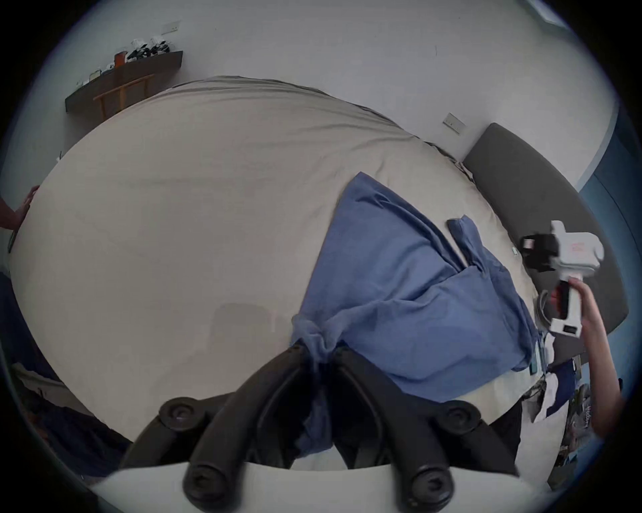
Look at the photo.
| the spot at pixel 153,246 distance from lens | 15.5 centimeters |
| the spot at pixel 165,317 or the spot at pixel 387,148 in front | the spot at pixel 165,317 |
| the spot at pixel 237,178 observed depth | 24.8 centimeters |
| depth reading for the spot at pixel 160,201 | 18.6 centimeters |
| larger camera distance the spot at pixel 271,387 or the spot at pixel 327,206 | the spot at pixel 327,206 |
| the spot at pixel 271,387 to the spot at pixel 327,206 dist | 24.8 centimeters |
